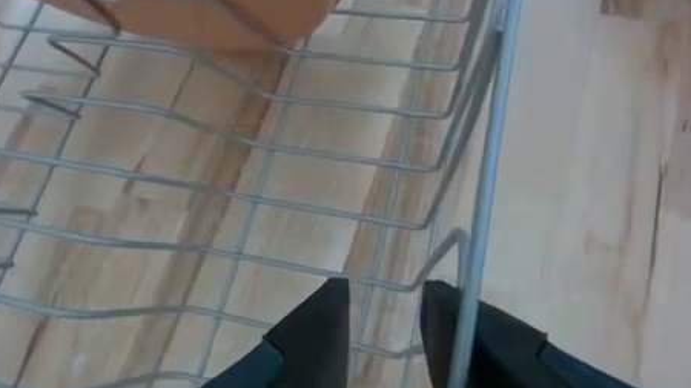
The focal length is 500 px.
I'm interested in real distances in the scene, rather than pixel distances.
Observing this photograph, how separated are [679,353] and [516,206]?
91 millimetres

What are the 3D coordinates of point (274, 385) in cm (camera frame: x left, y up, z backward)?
(0.9, -2.4, -6.0)

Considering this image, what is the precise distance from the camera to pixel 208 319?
238 millimetres

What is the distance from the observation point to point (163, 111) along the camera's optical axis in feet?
0.932

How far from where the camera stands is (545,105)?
10.10 inches

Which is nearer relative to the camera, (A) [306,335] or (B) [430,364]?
(A) [306,335]

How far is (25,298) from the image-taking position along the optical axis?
255 millimetres

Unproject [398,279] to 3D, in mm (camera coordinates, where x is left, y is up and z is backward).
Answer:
(-25, -41, -233)

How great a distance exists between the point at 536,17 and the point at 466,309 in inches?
9.69

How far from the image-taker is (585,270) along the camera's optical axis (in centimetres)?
22.2

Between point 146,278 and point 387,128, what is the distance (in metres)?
0.147

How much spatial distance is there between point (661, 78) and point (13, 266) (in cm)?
35.2

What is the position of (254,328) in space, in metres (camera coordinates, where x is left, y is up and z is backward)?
(0.044, -0.064, -0.233)

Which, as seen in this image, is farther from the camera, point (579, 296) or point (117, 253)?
point (117, 253)

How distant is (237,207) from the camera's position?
260 millimetres

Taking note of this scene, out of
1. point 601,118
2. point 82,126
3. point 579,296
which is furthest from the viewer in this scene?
point 82,126

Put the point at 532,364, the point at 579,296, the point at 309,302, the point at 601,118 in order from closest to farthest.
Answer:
the point at 532,364 < the point at 309,302 < the point at 579,296 < the point at 601,118

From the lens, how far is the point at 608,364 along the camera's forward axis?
8.12 inches

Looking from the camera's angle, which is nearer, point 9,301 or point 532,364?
point 532,364

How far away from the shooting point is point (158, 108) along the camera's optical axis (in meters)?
0.285

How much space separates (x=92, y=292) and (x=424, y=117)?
0.194 meters

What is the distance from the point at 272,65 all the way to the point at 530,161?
15.3 centimetres

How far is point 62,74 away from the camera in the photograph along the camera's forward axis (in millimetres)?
307
